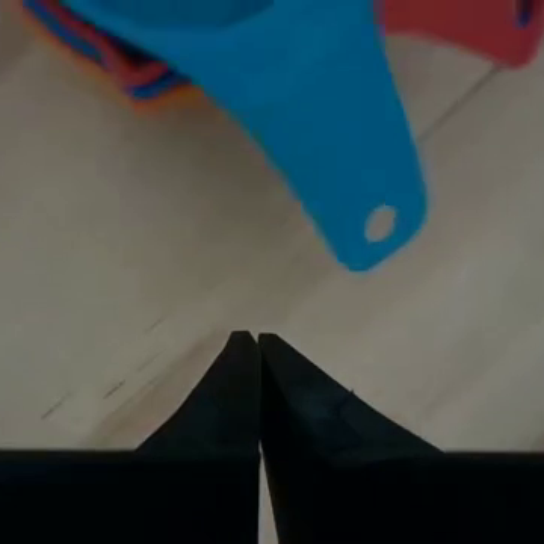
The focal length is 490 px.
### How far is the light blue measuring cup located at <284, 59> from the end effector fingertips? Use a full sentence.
The gap between the jaw tips and the light blue measuring cup located at <284, 59> is about 65 mm.

